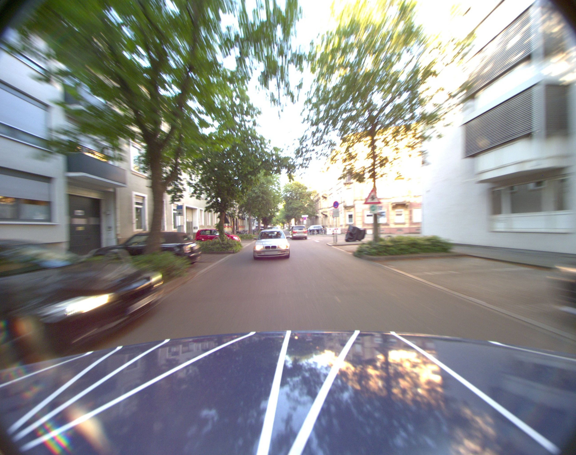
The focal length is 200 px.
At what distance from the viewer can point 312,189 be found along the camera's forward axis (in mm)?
49439

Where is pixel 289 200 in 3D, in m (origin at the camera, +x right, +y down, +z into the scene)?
(0.06, -6.71, 46.73)

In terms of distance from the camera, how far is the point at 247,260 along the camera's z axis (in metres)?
10.2

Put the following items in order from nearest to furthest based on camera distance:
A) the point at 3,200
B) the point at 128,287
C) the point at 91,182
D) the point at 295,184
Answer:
the point at 128,287
the point at 3,200
the point at 91,182
the point at 295,184

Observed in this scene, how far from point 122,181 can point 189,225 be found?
38.4ft

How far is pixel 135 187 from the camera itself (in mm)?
13415

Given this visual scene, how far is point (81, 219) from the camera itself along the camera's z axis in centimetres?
1038

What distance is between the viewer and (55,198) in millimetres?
8525

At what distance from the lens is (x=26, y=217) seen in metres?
7.74

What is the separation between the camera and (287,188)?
47.2 meters

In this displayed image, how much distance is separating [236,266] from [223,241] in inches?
192

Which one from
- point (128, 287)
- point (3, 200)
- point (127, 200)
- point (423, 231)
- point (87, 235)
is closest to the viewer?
point (128, 287)

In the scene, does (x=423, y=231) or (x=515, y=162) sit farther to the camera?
(x=423, y=231)

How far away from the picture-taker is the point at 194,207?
74.2 ft

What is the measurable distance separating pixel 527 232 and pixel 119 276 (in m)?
14.0

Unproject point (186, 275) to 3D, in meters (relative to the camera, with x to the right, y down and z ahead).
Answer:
(-3.31, 1.48, 6.52)

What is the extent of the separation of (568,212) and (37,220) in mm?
20103

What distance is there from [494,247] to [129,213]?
66.9ft

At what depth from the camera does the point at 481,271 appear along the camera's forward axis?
6.87 m

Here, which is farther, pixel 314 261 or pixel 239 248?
pixel 239 248

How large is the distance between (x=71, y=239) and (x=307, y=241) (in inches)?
654

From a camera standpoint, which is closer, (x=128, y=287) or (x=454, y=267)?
(x=128, y=287)

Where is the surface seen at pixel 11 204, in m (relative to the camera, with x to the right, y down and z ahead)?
(-10.00, -0.90, 7.27)
